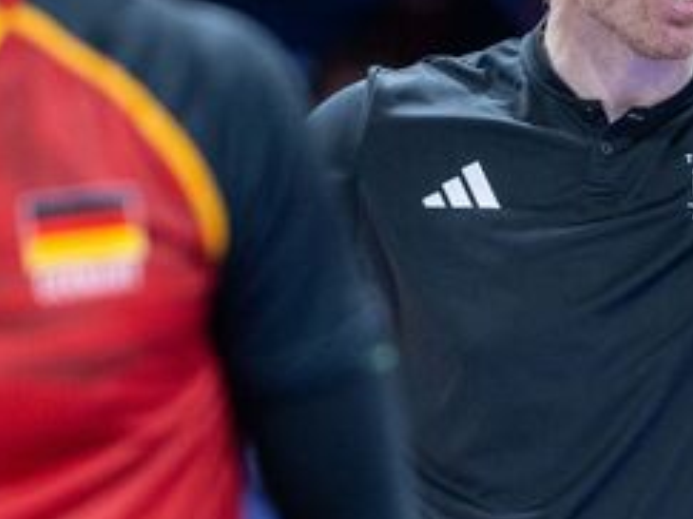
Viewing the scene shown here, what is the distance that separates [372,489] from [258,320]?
0.17m

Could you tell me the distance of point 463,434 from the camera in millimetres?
8742

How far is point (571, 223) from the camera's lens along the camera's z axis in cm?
893

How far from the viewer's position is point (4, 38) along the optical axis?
508 cm

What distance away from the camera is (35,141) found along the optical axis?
16.5ft

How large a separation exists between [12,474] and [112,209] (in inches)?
8.4

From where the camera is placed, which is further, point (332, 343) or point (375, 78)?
point (375, 78)

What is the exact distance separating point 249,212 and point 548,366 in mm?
3705

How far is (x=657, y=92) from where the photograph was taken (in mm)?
9133

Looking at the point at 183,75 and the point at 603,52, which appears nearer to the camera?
the point at 183,75

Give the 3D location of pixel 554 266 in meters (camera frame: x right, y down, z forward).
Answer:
(0.28, 0.01, 8.83)

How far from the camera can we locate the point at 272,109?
200 inches

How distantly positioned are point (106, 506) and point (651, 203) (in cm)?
392

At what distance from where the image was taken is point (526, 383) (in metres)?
8.71

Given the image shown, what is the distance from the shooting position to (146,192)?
16.4ft

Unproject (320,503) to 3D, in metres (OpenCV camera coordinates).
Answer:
(-0.02, 0.19, 5.09)

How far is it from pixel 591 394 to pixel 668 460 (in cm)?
16

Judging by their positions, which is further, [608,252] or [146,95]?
[608,252]

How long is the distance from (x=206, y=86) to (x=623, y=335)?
3654 millimetres

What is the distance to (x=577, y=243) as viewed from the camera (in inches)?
349

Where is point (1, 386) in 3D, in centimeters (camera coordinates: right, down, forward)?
(-26, 9, 496)
